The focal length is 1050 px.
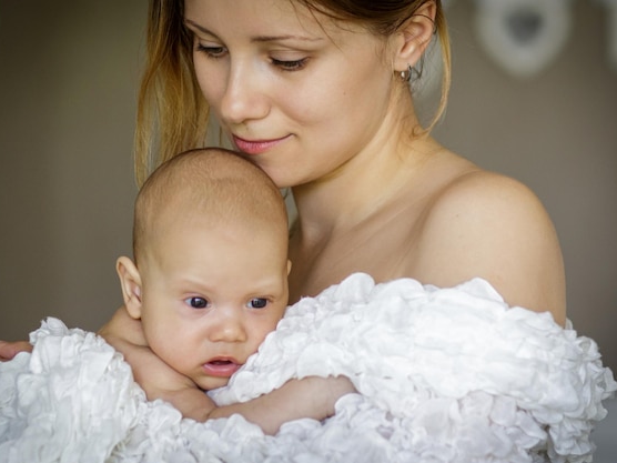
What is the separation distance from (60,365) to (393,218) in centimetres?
58

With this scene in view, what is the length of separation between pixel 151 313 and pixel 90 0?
105 inches

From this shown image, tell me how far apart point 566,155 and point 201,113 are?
225 centimetres

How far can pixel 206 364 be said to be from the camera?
1556 mm

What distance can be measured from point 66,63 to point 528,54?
69.9 inches

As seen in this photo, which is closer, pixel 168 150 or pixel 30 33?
pixel 168 150

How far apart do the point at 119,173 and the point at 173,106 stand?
187 centimetres

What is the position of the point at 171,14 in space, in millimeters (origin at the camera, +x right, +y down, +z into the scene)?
(-263, -415, 2019)

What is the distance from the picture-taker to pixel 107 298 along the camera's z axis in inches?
156

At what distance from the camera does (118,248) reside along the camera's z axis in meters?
3.97

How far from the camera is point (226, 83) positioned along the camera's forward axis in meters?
1.72

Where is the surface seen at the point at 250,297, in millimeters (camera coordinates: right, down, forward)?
(-87, 97, 1565)

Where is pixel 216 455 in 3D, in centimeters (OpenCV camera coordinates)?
(-12, 29, 136)

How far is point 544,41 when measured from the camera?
4090 millimetres

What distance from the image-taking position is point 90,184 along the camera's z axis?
3976 mm

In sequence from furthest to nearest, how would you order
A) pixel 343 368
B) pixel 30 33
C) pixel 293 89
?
pixel 30 33 → pixel 293 89 → pixel 343 368

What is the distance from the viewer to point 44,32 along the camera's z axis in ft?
12.8

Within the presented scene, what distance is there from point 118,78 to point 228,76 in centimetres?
234

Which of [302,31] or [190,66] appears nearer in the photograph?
[302,31]

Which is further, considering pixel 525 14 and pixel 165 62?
pixel 525 14

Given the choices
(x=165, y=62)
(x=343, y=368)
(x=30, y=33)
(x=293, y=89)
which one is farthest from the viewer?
(x=30, y=33)

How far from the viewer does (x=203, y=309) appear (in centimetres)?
155

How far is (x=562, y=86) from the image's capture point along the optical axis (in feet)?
13.4
